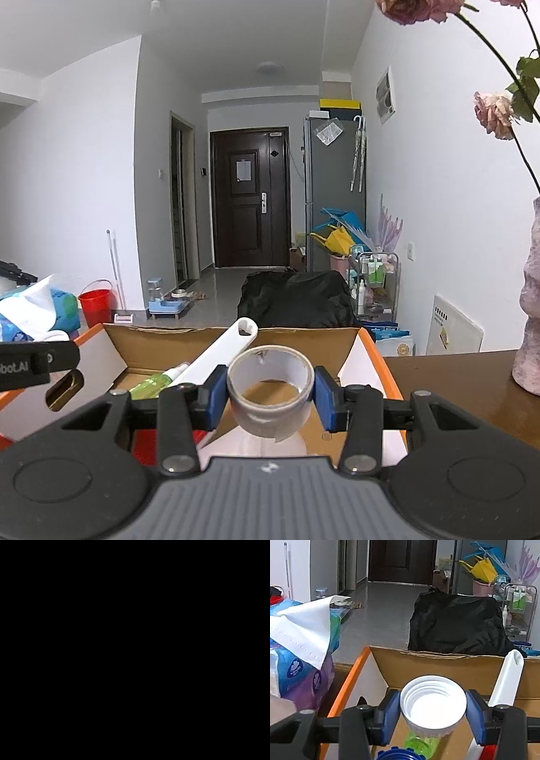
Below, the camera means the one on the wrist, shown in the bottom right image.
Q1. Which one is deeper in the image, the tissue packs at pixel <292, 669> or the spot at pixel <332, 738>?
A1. The tissue packs at pixel <292, 669>, by depth.

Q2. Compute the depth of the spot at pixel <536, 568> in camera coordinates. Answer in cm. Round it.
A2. Its depth is about 172 cm.

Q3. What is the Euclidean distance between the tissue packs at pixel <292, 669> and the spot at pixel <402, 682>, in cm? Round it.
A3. Close to 16 cm.

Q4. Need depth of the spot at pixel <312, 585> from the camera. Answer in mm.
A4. 2522 mm or so.

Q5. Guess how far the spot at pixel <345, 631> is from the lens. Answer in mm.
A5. The depth is 2500 mm.

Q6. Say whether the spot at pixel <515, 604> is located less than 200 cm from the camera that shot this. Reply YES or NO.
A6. YES

